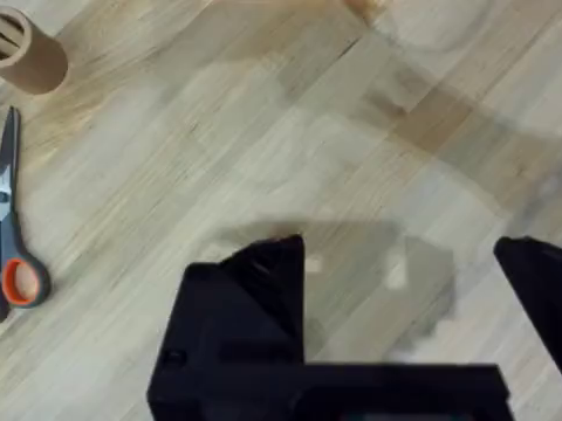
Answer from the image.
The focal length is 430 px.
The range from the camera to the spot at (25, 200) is 0.43 meters.
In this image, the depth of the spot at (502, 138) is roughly 0.41 meters.
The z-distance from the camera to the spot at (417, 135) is 0.42 meters.
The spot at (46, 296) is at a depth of 0.41 meters.
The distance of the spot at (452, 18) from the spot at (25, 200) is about 0.47 meters.
